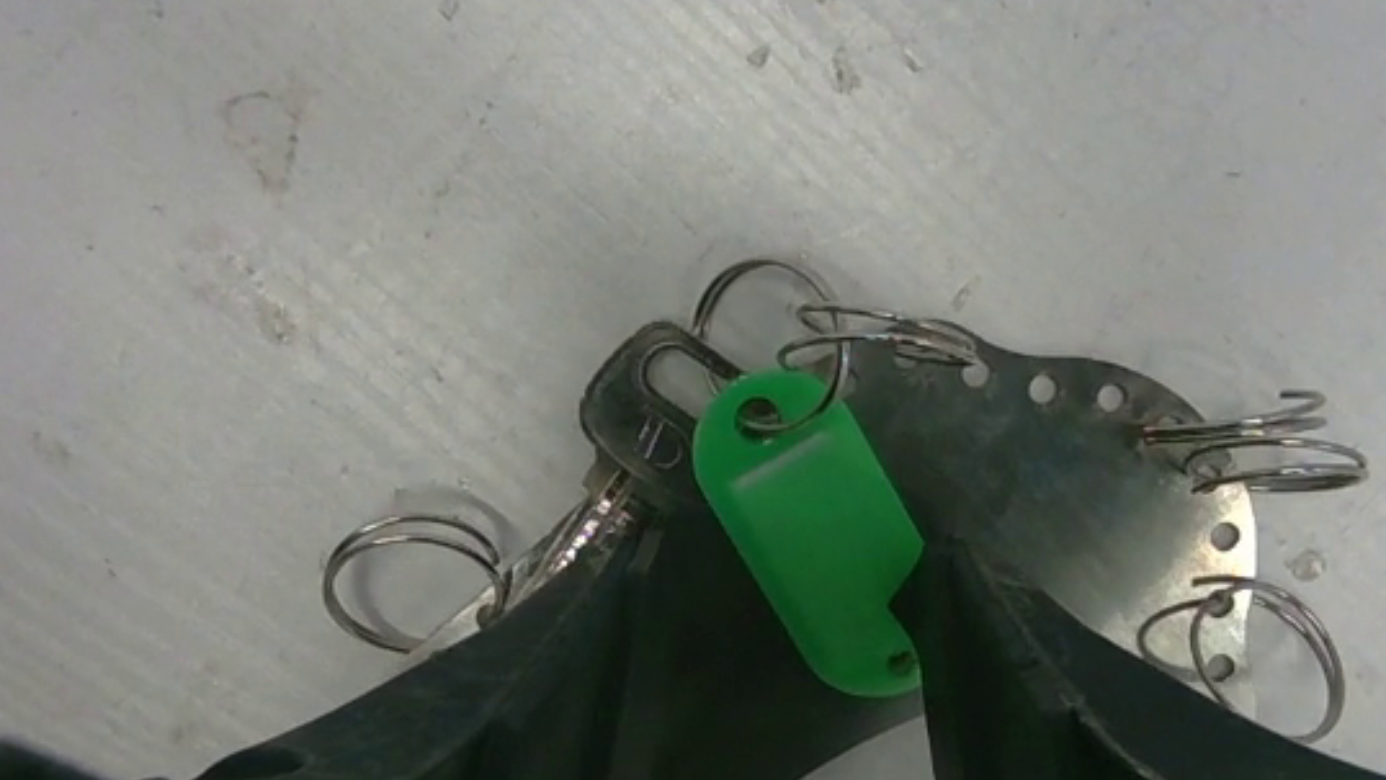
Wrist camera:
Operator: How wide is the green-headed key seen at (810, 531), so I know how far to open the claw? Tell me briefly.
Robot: I'd say 21 mm.
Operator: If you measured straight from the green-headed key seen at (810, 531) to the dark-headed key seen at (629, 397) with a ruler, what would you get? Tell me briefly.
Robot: Just about 31 mm.
